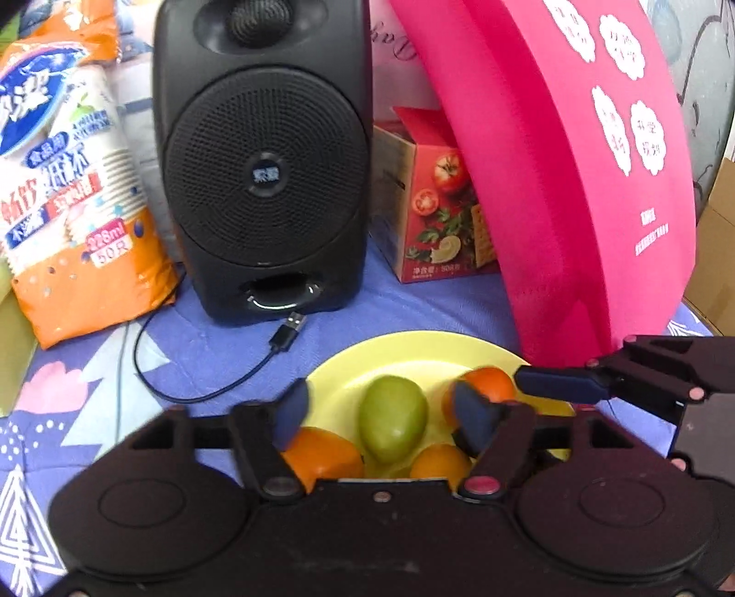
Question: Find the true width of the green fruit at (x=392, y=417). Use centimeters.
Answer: 4 cm

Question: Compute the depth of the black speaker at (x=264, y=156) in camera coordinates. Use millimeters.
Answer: 172 mm

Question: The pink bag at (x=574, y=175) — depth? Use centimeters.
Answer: 16 cm

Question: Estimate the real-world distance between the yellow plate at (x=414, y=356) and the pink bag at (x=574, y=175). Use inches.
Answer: 6 in

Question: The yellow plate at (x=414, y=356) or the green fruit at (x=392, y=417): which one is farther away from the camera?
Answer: the yellow plate

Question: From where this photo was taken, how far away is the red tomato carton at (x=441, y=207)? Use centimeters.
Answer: 25 cm

